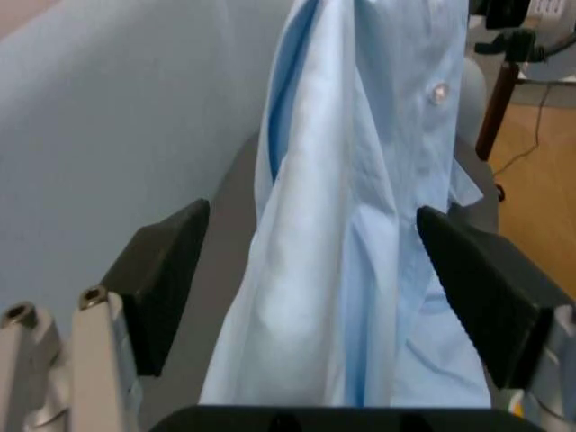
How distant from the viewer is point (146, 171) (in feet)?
1.828

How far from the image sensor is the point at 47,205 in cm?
41.2

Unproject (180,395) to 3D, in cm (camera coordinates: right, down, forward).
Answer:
(-18.3, 23.4, 50.7)

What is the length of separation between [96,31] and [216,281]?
1.290 ft

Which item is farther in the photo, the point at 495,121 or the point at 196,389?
the point at 495,121

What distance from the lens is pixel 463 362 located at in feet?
1.177

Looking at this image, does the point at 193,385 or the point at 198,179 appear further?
the point at 198,179

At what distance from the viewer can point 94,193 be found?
47.1 cm

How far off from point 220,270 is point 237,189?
0.183 m

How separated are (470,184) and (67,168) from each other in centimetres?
66.8

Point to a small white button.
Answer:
(440,92)

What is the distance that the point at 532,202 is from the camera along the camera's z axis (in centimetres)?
100.5

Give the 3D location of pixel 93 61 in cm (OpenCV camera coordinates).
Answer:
(-30.4, -18.6, 45.7)

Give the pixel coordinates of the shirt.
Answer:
(360, 198)

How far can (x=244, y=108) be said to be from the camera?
0.805 metres

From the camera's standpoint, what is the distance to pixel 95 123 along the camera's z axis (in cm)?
46.4

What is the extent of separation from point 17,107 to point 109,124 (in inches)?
4.65

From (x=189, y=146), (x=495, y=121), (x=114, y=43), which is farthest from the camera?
(x=495, y=121)

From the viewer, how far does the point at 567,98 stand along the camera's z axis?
1231 millimetres
